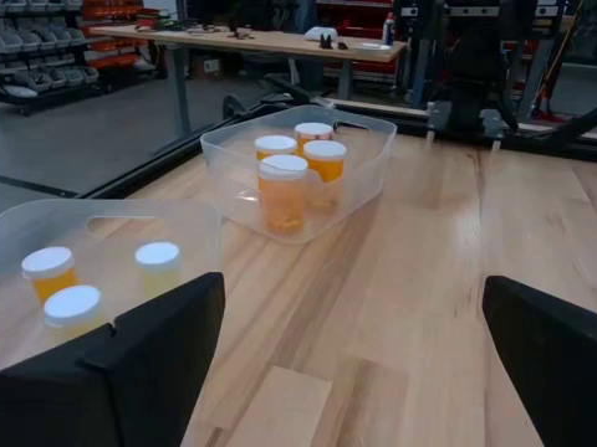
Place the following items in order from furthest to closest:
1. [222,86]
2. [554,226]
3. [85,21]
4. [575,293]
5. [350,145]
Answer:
[222,86] → [85,21] → [350,145] → [554,226] → [575,293]

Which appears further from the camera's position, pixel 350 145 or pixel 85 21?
pixel 85 21

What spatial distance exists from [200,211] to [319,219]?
0.152 meters

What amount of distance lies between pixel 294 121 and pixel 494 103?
1.207 feet

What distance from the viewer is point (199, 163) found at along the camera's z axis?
1.878ft

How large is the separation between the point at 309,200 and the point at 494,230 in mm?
210

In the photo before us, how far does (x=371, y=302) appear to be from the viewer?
0.325 metres

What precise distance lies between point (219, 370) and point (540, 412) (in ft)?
0.718

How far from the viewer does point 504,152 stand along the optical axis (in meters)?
0.652

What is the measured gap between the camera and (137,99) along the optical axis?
390.2 cm

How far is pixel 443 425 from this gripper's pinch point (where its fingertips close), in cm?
17.4

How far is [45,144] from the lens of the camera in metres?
2.818

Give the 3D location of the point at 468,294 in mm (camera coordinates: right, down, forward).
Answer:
(146, 61, 334)

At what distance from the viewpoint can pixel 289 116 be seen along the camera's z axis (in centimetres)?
54.2

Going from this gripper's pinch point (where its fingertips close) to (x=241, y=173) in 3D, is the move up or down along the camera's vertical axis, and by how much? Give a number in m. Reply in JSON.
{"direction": "up", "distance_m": 0.070}

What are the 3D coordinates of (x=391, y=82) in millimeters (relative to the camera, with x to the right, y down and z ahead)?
(791, -1200, 3380)

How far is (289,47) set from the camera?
6.653 feet

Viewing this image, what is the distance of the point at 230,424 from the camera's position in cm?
23.3

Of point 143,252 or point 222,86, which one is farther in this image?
point 222,86

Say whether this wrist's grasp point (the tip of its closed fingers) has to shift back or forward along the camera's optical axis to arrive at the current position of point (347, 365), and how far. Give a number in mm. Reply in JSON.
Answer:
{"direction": "forward", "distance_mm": 162}

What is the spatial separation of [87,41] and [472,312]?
4382 millimetres

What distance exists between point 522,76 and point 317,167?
3.128 meters

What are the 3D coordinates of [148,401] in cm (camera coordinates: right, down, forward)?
(-2.6, 3.1, 7.1)

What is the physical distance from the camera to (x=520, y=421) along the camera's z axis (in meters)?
0.233

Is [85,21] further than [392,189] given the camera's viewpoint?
Yes

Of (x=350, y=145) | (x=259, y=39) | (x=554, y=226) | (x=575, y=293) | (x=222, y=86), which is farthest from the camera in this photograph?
(x=222, y=86)

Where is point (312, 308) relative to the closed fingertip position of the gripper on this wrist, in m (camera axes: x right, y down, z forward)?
(-0.006, 0.047, 0.209)
